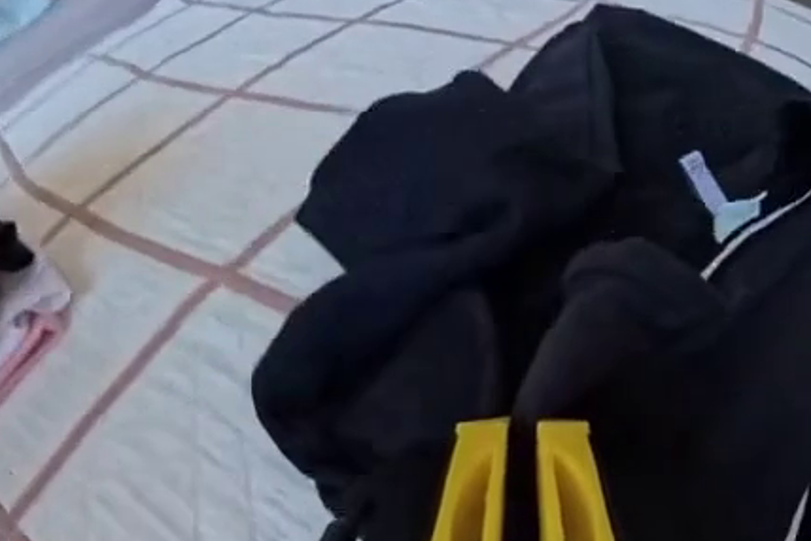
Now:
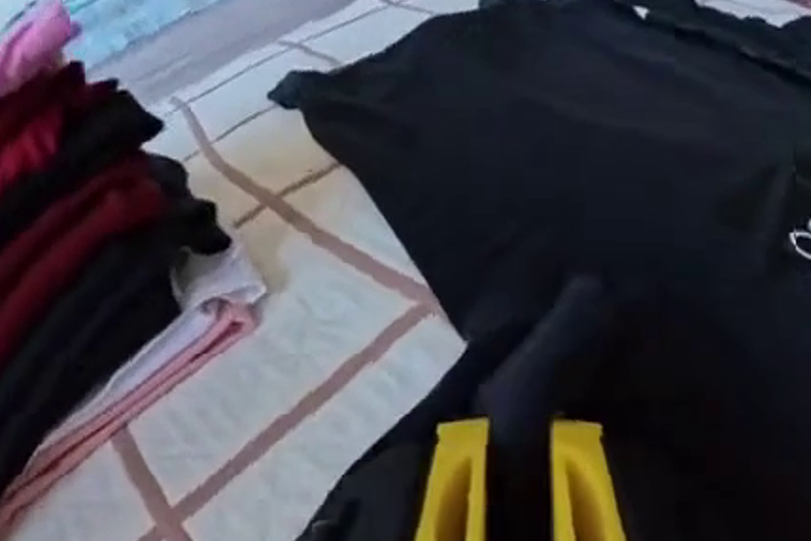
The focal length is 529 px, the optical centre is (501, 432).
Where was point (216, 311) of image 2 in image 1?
[27, 323]
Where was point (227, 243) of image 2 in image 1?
[31, 257]
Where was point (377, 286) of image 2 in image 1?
[171, 271]
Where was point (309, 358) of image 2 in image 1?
[112, 350]
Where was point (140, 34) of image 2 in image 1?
out of view
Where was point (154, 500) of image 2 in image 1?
out of view
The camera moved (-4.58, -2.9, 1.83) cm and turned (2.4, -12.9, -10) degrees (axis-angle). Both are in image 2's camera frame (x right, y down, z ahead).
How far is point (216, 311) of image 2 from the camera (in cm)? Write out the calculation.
Match in image 1: (27, 323)
Lens distortion: too large to triangulate
Depth by eye ≈ 30.7 cm
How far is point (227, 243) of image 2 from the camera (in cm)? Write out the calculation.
Match in image 1: (31, 257)
Lens distortion: too large to triangulate
Depth by eye ≈ 30.8 cm
